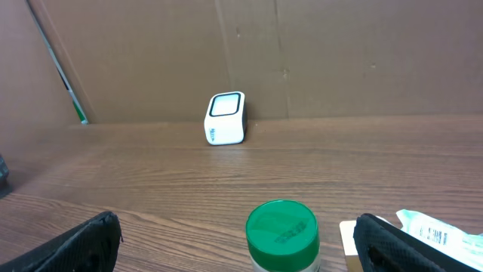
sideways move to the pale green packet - right: 19 centimetres
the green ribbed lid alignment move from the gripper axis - right: 4 centimetres / down: 9 centimetres
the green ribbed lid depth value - 22 centimetres
